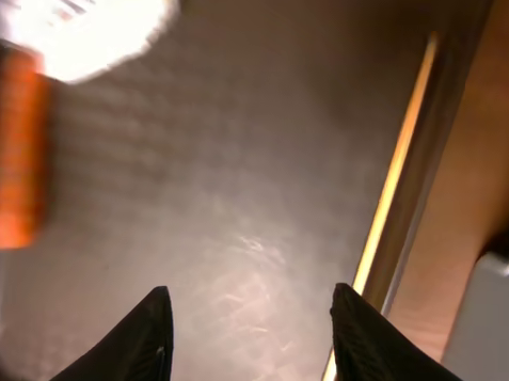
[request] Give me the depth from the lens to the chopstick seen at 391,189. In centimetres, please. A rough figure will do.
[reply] 20 centimeters
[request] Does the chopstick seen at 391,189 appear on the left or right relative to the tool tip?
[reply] right
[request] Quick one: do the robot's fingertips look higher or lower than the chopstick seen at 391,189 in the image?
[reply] lower
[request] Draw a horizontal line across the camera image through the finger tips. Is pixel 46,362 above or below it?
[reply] below
